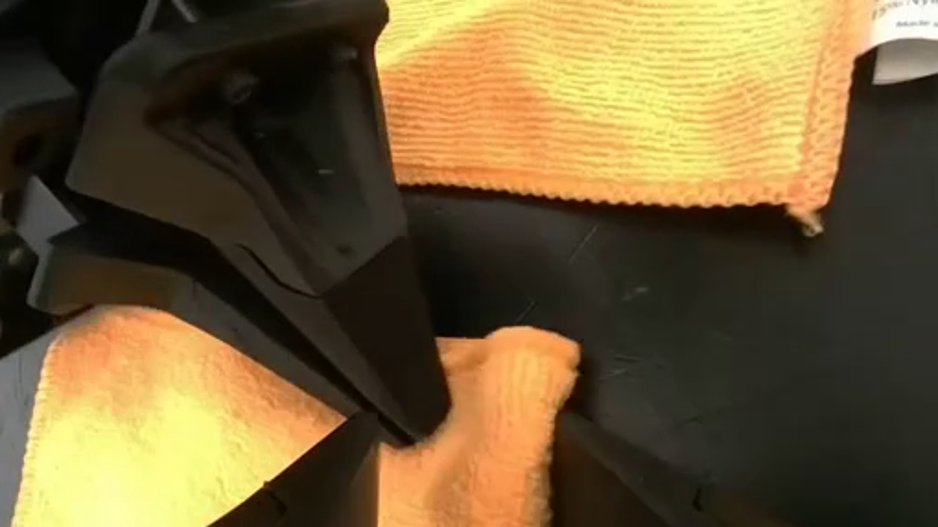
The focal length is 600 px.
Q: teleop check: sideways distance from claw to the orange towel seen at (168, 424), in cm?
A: left by 7.7
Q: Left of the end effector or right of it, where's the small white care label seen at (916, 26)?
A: right
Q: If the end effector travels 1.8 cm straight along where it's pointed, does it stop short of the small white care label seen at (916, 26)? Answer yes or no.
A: No
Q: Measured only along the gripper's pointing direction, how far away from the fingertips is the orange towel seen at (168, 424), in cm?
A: 4.9
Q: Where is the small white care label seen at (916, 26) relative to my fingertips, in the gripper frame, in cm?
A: right by 6.9 / up by 7.0 / forward by 0.8
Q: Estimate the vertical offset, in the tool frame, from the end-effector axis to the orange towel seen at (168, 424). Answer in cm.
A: down by 2.3
